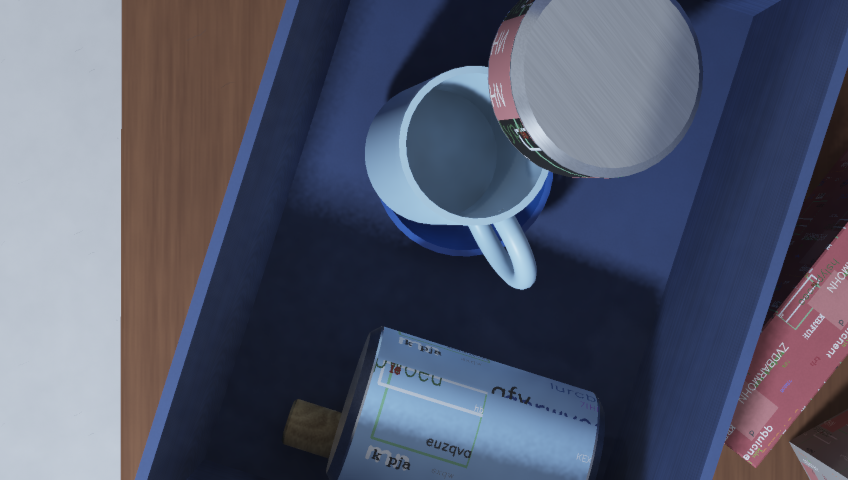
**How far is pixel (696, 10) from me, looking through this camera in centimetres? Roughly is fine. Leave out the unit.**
62

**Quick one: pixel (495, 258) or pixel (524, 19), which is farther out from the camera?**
pixel (495, 258)

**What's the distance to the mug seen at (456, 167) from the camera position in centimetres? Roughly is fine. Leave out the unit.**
60

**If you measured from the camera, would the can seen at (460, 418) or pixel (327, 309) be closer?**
can seen at (460, 418)

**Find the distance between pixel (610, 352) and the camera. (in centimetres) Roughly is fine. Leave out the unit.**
62

